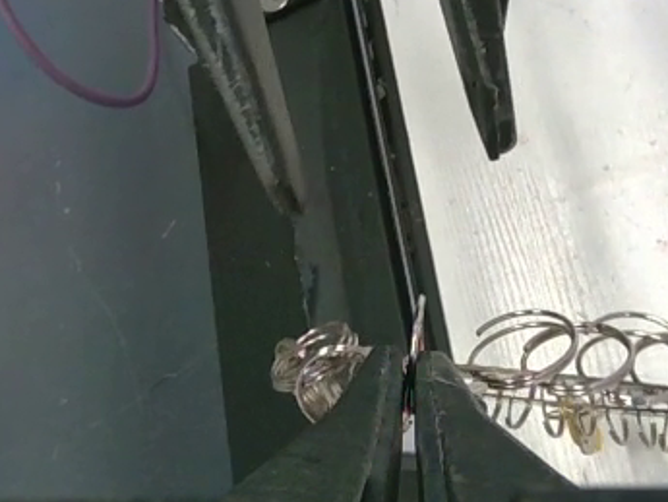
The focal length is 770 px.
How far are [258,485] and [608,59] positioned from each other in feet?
1.239

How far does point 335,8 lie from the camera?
0.516 meters

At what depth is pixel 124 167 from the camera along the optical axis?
596mm

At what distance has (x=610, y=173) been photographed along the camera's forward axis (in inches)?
15.23

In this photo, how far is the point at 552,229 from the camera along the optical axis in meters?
0.398

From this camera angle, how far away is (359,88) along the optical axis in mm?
491

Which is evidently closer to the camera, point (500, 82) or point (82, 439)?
point (500, 82)

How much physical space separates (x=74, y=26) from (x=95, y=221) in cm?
18.6

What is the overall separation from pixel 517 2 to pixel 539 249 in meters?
0.151

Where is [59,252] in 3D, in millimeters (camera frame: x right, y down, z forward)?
(-211, 2, 616)

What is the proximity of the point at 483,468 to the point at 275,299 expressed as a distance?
405 millimetres

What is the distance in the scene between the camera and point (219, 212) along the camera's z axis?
53.1 centimetres

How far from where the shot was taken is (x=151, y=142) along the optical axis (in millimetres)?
587

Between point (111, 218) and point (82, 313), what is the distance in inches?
2.88

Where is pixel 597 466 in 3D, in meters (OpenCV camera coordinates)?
(0.128, 0.105, 0.356)

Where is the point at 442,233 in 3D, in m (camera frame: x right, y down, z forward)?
(0.063, -0.010, 0.435)

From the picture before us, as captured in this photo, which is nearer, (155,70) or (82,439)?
(82,439)

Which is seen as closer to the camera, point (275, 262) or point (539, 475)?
point (539, 475)

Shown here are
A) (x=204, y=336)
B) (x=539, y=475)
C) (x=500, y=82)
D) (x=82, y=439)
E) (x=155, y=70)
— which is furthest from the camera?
(x=155, y=70)

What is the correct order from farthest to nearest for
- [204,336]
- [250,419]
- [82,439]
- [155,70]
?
1. [155,70]
2. [82,439]
3. [204,336]
4. [250,419]

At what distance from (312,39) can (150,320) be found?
0.730 feet

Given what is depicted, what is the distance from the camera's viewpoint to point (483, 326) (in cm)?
40.5

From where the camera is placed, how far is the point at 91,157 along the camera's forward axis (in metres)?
0.621
